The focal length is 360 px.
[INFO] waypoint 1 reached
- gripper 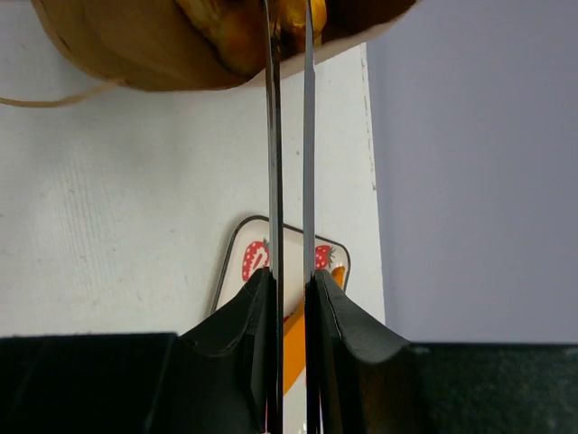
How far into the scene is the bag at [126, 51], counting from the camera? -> 333 mm
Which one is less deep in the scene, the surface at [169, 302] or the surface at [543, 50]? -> the surface at [169, 302]
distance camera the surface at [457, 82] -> 581 mm
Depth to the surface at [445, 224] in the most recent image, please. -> 650 mm
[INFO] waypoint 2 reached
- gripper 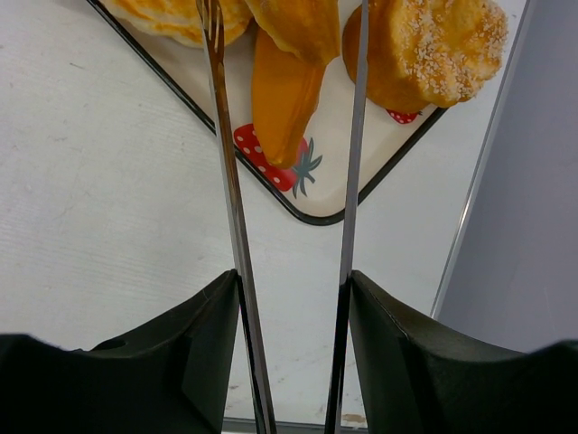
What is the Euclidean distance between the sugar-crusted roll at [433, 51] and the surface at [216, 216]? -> 222 mm
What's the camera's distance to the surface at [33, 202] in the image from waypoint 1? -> 322 mm
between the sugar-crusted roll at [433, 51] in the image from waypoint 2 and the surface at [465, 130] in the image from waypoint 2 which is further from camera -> the surface at [465, 130] in the image from waypoint 2
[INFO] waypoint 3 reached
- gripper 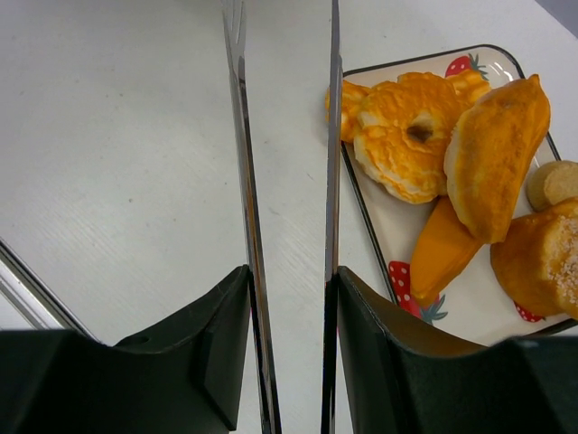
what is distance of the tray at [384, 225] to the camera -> 396 mm
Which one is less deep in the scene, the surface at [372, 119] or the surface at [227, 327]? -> the surface at [227, 327]
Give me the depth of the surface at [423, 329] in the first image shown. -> 735 mm
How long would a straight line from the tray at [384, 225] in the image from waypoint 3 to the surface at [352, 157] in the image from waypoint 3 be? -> 84 mm
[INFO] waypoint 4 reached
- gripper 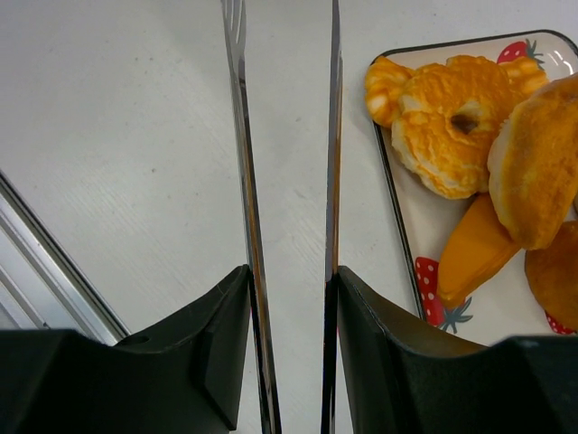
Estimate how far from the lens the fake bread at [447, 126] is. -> 324 mm
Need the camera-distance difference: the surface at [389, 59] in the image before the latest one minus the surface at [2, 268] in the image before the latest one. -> 105 mm
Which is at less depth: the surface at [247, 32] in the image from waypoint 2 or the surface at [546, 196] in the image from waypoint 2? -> the surface at [247, 32] in the image from waypoint 2
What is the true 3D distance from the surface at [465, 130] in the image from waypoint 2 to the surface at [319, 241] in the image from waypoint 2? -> 207 mm
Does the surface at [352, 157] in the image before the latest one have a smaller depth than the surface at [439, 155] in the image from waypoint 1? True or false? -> true
